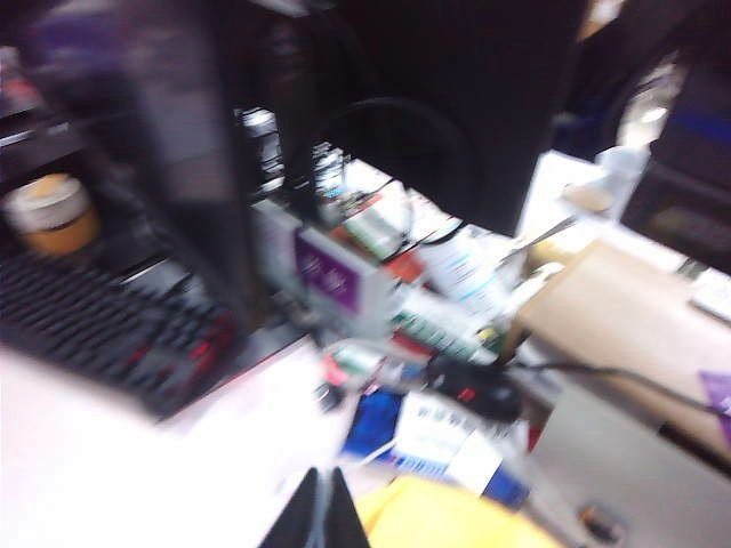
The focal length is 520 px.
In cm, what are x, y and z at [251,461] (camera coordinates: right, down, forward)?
(-12.9, 20.4, 56.0)

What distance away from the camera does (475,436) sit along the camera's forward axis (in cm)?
55.5

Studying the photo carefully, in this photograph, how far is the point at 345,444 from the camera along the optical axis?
1.821ft

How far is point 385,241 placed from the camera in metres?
0.66

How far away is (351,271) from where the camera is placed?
56.7cm

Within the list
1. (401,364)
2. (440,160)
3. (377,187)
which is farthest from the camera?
(377,187)

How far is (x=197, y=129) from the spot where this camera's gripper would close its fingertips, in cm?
23.9

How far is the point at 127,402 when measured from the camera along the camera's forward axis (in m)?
0.60

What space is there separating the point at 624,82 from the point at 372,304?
1319mm

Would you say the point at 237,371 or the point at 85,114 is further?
the point at 237,371

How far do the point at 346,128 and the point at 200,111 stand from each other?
37.6cm

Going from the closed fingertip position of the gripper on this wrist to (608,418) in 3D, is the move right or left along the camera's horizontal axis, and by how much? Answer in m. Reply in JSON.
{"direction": "right", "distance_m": 0.209}

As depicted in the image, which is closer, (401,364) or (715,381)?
(715,381)

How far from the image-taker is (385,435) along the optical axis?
0.56m

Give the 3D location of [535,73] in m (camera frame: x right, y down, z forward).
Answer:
(0.132, -0.161, 0.422)

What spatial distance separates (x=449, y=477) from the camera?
0.53 metres

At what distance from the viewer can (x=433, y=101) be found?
0.51 metres

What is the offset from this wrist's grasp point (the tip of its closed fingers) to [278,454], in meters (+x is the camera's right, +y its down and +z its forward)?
(-0.093, 0.162, 0.471)

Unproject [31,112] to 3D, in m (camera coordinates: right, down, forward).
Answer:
(-0.547, -0.257, 0.836)

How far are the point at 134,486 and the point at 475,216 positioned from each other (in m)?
0.45

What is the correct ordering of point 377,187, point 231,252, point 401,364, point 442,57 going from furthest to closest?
point 377,187
point 401,364
point 442,57
point 231,252

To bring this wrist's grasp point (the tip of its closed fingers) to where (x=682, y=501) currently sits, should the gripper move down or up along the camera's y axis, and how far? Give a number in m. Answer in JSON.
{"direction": "down", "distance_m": 0.154}

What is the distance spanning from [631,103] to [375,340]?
128.8 cm

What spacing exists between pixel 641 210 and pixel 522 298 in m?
0.20

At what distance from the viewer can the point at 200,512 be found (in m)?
0.52

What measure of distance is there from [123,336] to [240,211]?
0.40 m
